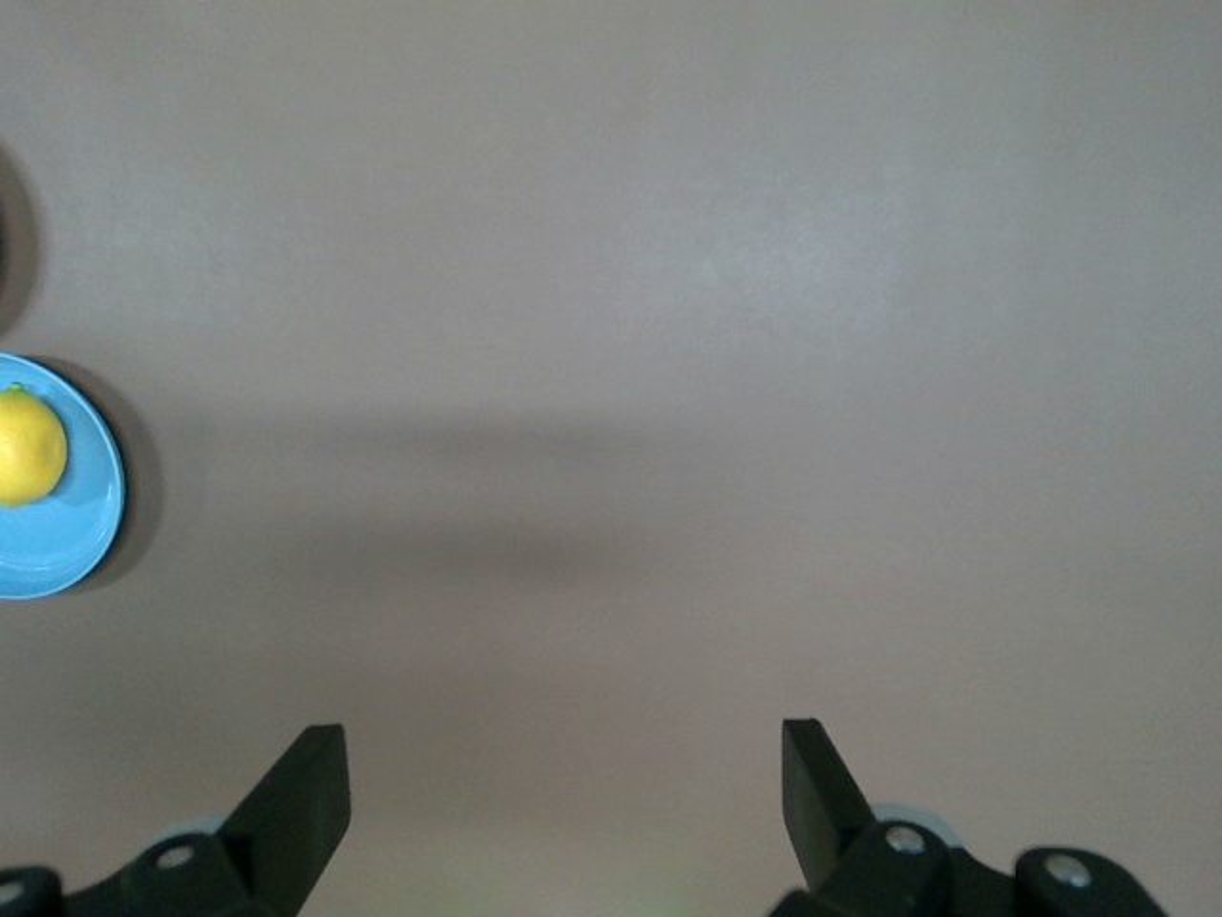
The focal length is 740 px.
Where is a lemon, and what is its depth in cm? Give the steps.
Position in the image: (31, 430)
Edges: (33, 396), (33, 499)
Size in pixels = 499 - 396 = 103 px
True size ≈ 7.7 cm
Distance = focal length * true size / size in pixels = 740 * 7.7 / 103 = 55.3 cm
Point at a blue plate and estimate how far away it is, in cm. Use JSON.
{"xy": [58, 535], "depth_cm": 59.1}
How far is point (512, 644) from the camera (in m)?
0.604
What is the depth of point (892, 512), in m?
0.568
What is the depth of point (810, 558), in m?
0.578
